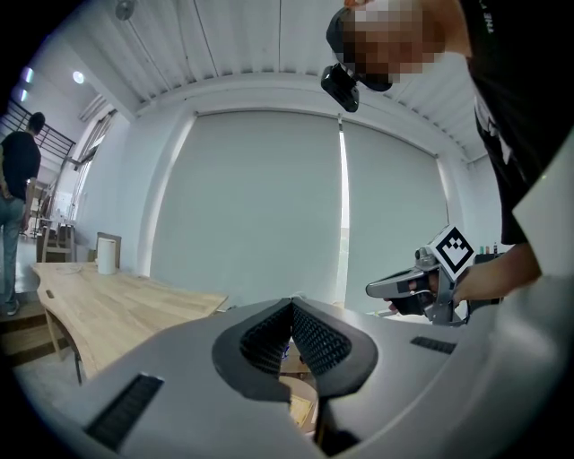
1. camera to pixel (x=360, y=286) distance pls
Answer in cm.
Approx. 102.5cm
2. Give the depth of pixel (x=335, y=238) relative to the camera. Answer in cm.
Approx. 109.0cm
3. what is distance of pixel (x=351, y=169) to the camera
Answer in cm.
Approx. 115.9cm
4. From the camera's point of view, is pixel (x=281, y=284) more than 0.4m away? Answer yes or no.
Yes
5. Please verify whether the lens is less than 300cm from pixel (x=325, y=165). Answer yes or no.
Yes
